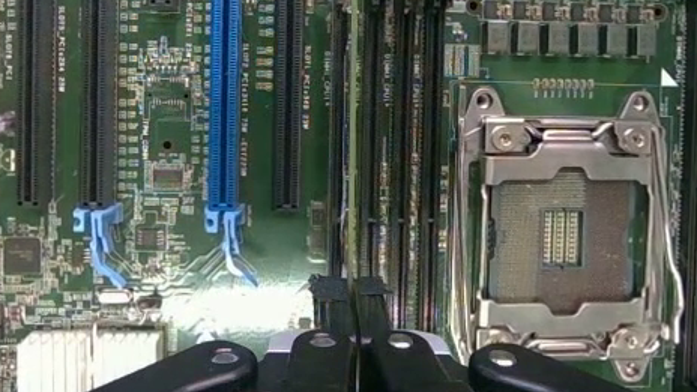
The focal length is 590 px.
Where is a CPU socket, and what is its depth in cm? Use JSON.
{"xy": [564, 272], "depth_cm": 20.4}
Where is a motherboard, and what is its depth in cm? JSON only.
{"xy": [217, 59], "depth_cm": 19.6}
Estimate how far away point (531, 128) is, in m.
0.200
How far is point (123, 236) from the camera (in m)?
0.198
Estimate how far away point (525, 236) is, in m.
0.203
